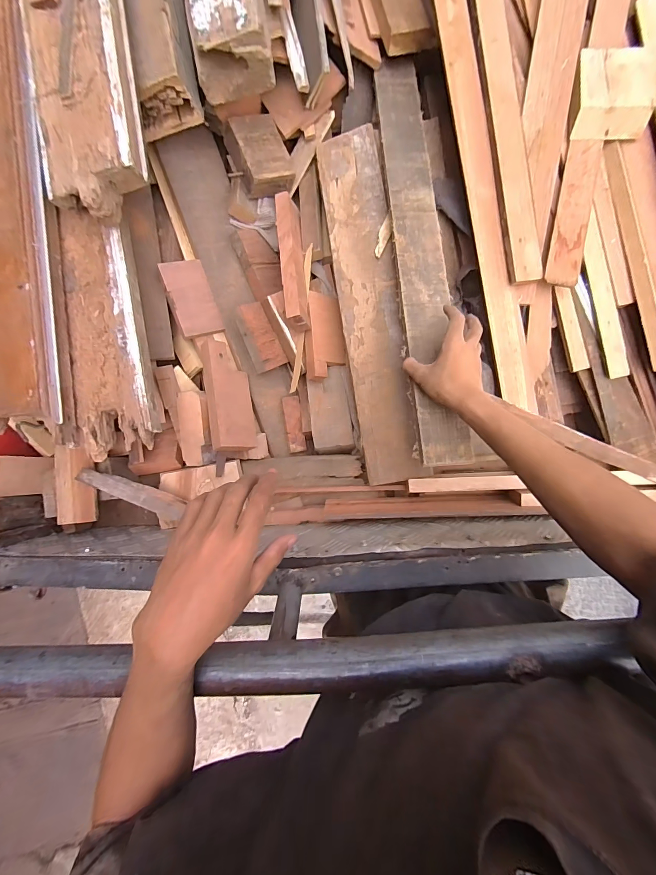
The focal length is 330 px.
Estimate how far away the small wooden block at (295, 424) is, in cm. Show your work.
Edges: (289, 395), (298, 453)
Real size ≈ 11.7 cm
Apparent size = sqrt((298 - 289)^2 + (453 - 395)^2) = 59 px
Distance from the camera = focal length * real size / apparent size = 330 * 11.7 / 59 = 65.4 cm
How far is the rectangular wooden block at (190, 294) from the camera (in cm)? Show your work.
Edges: (177, 261), (204, 336)
Real size ≈ 14.4 cm
Apparent size = sqrt((204 - 177)^2 + (336 - 261)^2) = 80 px
Distance from the camera = focal length * real size / apparent size = 330 * 14.4 / 80 = 59.4 cm
